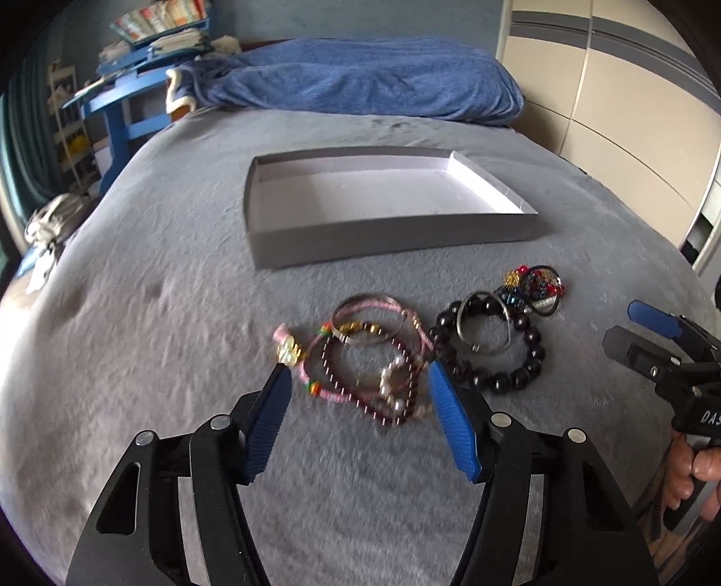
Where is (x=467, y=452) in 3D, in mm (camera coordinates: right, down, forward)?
(29, 43, 64)

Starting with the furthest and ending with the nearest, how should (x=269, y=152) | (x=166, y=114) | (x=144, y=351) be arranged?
(x=166, y=114)
(x=269, y=152)
(x=144, y=351)

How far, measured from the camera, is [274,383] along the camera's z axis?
0.294ft

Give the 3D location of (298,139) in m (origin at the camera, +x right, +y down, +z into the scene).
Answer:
(-0.121, -0.308, 0.466)

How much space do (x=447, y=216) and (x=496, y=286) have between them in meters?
0.072

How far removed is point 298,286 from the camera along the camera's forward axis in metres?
0.200

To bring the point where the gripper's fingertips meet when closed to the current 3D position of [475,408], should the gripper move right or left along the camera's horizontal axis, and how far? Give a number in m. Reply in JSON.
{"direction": "right", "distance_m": 0.036}

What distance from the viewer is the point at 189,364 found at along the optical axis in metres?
0.146

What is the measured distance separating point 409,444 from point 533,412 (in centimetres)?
8.3

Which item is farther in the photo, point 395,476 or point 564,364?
point 564,364

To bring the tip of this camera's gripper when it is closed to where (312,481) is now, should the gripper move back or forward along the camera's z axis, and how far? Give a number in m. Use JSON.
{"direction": "back", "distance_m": 0.021}

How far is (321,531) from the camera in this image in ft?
0.302

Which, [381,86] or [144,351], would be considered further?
[381,86]

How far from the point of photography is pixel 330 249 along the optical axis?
20.8 cm

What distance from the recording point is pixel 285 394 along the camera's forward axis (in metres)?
0.097

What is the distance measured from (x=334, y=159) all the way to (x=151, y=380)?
0.322 m

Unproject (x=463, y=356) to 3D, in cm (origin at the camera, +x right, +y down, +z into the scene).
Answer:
(6.6, 3.7, 16.6)

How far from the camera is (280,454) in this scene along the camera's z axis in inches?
4.63

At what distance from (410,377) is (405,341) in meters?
0.029

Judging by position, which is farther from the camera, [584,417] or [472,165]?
[472,165]

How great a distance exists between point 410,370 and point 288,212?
0.658 feet

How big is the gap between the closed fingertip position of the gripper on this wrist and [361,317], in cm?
5.9

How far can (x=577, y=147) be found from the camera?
3.271 ft

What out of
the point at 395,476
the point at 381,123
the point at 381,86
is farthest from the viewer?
the point at 381,86

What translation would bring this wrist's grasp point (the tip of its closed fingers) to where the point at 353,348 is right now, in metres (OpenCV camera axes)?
(-0.004, -0.004, 0.037)

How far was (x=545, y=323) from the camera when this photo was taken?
0.189 metres

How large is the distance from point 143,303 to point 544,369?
0.308 m
